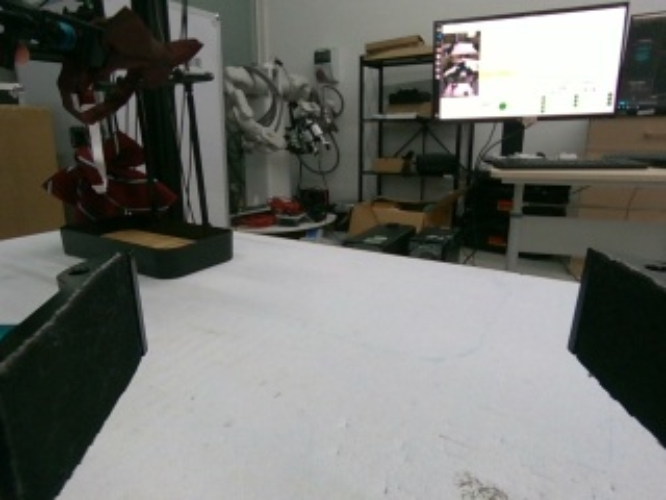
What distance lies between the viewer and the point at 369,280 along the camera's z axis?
0.42 meters

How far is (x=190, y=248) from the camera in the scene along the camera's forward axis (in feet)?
1.40

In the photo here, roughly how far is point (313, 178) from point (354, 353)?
11.391 ft

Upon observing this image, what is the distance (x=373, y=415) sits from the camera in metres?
0.22

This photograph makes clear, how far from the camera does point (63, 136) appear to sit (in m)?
2.12

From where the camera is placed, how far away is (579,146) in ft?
9.13

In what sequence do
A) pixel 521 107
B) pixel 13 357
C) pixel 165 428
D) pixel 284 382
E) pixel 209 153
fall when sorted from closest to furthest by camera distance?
1. pixel 13 357
2. pixel 165 428
3. pixel 284 382
4. pixel 521 107
5. pixel 209 153

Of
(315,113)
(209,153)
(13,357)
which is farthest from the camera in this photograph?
(315,113)

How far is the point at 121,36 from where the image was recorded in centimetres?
27.2

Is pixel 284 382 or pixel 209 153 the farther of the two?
pixel 209 153

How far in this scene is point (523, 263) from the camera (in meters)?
2.71

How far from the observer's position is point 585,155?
226.9cm

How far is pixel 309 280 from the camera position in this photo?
0.42 m

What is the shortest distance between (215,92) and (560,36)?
1.71m

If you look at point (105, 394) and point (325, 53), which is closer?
point (105, 394)

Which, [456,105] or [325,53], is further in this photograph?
[325,53]

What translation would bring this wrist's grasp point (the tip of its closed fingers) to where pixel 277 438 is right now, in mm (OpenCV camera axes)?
(-28, 80, 94)

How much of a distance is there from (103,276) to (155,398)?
180 millimetres

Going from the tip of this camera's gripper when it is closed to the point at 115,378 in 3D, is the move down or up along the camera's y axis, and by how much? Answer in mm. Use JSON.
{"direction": "down", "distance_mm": 17}

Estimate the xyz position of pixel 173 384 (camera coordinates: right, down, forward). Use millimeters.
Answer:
(-89, 75, 248)

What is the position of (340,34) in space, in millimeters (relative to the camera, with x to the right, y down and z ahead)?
(48, -1586, 3322)

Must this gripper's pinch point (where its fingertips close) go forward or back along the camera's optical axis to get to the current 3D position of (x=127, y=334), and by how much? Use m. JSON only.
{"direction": "back", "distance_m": 0.026}

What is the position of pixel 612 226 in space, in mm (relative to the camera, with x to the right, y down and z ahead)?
(1040, -89, 1736)

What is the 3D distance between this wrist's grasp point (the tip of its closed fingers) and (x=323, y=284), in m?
0.30

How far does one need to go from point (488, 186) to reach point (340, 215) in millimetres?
1073

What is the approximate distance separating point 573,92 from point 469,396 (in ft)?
5.45

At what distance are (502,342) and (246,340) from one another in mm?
168
